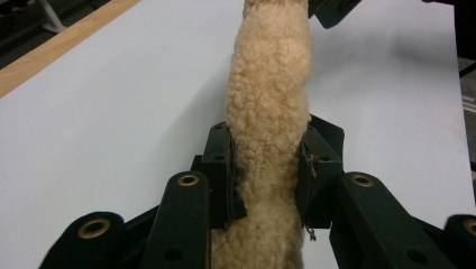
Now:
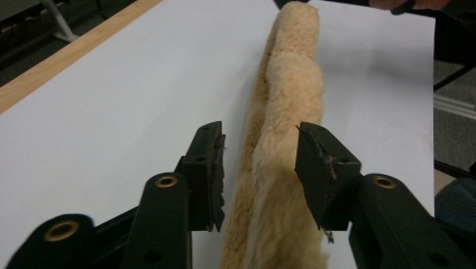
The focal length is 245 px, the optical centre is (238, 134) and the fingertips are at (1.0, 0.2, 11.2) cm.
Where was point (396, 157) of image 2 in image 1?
[427, 152]
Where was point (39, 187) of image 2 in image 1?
[37, 188]
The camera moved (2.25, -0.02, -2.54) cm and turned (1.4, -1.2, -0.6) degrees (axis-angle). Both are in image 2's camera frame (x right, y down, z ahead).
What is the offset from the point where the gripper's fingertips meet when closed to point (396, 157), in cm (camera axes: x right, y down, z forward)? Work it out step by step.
Match in image 1: (427, 152)
Lens distortion: small
Corrected for the turn = (427, 152) rotated by (-1.4, 1.2, 0.6) degrees = (436, 160)
Parallax in x = 436 - 396 = 40 px
Pixels from centre = 436 - 238 = 198 px
Depth = (focal length × move right - pixels from centre × move ahead) / parallax = (245 × 2.25 - 198 × (-2.54)) / 40 = (551.25 - (-502.92)) / 40 = 1054.17 / 40 = 26.4 cm
Right of the camera ≈ 17.3 cm
Down from the camera ≈ 2.5 cm
Offset = (right, down, depth) - fingertips = (17.3, 2.5, 26.4) - (1.0, 0.2, 11.2) = (16.3, 2.3, 15.2) cm
Would closing now pinch that exact spot? no
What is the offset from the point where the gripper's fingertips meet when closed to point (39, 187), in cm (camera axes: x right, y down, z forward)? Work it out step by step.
Match in image 1: (37, 188)
Lens distortion: small
Corrected for the turn = (37, 188) rotated by (-1.4, 1.2, 0.6) degrees = (44, 191)
Parallax in x = 44 - 39 = 5 px, too small to triangulate
Estimated depth ≈ 24.9 cm
Right of the camera ≈ -20.4 cm
Down from the camera ≈ 5.5 cm
Offset = (right, down, depth) - fingertips = (-20.4, 5.5, 24.9) - (1.0, 0.2, 11.2) = (-21.4, 5.3, 13.7) cm
Would closing now pinch that exact spot? no
